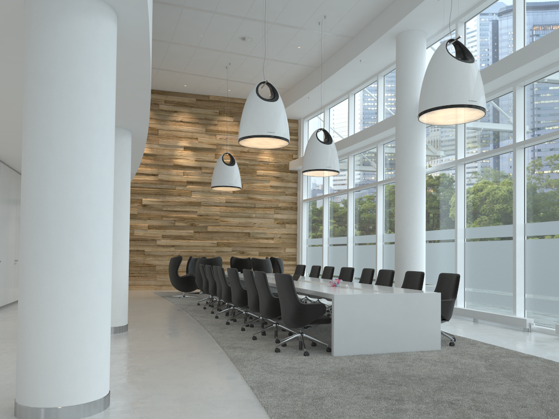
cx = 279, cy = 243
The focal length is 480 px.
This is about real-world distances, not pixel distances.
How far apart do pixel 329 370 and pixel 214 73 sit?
1194 cm

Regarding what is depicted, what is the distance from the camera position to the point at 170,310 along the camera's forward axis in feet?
33.9

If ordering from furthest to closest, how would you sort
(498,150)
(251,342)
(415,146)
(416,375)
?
(415,146) → (498,150) → (251,342) → (416,375)

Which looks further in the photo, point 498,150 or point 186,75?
point 186,75

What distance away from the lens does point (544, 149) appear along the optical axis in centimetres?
801

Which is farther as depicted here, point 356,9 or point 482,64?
point 356,9

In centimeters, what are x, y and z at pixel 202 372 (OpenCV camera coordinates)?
(-78, 131, 487)

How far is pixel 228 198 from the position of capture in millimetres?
16791

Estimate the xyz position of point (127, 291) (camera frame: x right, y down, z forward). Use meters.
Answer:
(-2.34, 0.75, 7.46)

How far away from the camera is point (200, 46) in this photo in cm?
1281

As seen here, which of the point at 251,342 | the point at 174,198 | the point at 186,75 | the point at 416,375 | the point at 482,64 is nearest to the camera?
the point at 416,375

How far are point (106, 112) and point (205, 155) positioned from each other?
13.2 metres

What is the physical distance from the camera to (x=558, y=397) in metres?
4.10

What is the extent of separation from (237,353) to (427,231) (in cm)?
681

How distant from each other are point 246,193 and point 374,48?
7.09 metres

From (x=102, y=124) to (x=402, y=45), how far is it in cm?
878

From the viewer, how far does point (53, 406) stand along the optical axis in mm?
3402

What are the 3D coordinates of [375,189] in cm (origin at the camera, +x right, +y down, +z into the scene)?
(264, -149, 1334)

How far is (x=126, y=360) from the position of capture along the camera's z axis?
5.40m

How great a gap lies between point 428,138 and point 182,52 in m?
6.98

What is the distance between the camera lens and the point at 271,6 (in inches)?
421

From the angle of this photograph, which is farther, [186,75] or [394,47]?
[186,75]

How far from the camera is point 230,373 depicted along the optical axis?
4.84 meters
